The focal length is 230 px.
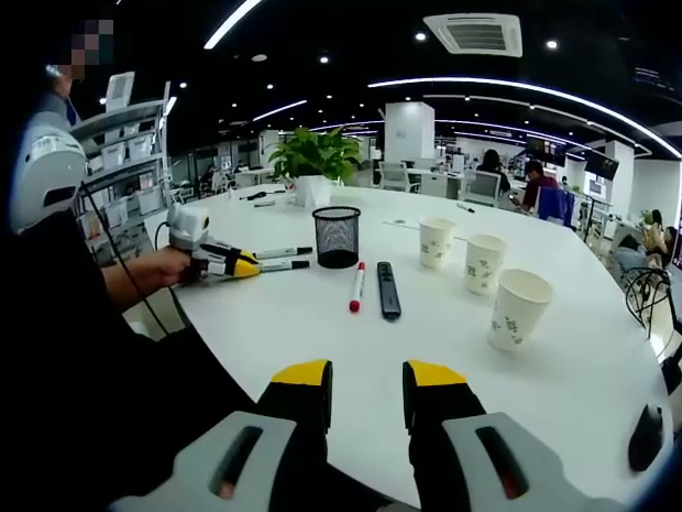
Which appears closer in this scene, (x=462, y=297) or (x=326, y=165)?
(x=462, y=297)

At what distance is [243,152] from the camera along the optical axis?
597.9 cm

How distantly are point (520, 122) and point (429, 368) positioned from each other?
7340 millimetres

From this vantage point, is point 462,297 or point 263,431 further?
point 462,297

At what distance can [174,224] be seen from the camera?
0.315m

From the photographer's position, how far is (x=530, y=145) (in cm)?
209.9

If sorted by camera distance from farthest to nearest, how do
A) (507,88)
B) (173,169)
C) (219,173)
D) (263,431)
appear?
(219,173) > (173,169) > (507,88) > (263,431)

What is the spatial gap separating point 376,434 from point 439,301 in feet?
0.725

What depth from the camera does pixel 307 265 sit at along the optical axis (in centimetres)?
43.8

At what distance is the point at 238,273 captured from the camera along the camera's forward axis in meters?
0.386

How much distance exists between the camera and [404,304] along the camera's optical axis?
1.039 feet

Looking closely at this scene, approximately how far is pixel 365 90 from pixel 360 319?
5773 mm

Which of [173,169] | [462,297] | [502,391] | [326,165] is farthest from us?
[173,169]

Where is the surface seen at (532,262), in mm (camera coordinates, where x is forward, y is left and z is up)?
(411, -453, -15)

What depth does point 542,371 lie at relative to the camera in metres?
0.162

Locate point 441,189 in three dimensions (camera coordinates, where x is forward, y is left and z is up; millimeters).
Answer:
(2950, -1401, 936)

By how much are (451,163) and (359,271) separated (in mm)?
5260

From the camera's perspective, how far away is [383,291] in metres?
0.332

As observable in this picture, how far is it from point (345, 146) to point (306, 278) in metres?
0.645

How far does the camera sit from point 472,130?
195.80 inches

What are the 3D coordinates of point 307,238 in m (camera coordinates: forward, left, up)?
(0.590, 0.086, 0.045)

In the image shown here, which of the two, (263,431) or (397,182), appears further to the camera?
(397,182)

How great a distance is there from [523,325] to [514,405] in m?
0.087
